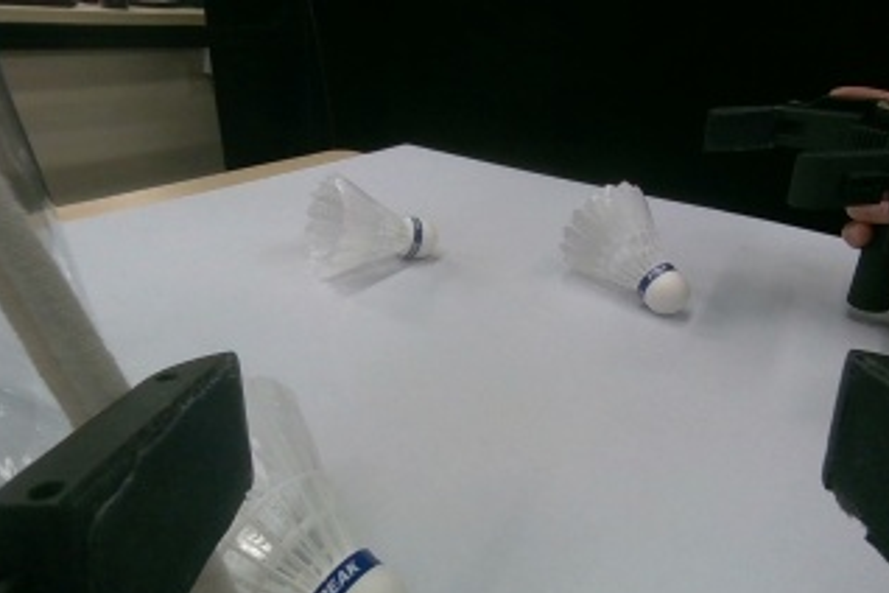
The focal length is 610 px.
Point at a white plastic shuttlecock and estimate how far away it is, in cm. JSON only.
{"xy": [613, 253], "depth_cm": 36.0}
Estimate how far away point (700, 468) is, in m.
0.238
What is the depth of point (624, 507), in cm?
21.6
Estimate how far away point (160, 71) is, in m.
1.255
